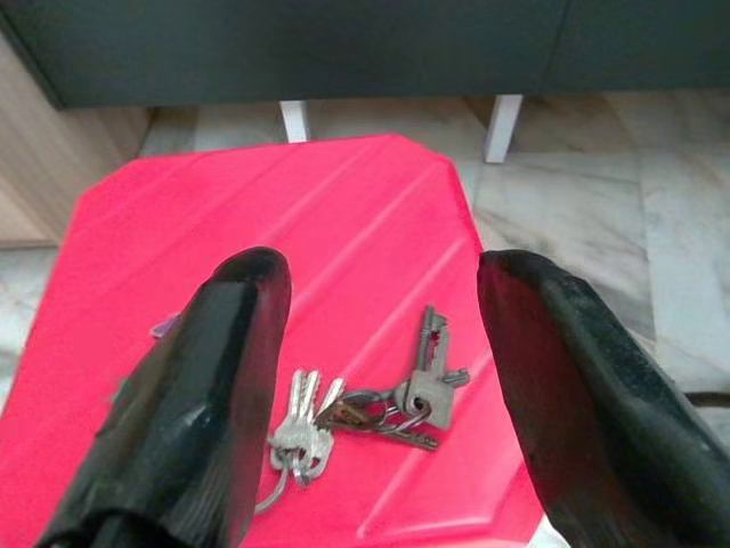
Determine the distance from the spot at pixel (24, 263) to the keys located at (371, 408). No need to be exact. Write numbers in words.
Eighty-seven centimetres
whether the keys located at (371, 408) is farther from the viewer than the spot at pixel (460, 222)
No
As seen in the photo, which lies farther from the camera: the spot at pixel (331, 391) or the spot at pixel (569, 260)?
The spot at pixel (569, 260)
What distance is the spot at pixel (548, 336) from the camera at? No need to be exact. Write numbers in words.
Seven centimetres
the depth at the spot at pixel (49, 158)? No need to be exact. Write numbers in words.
Seventy-one centimetres
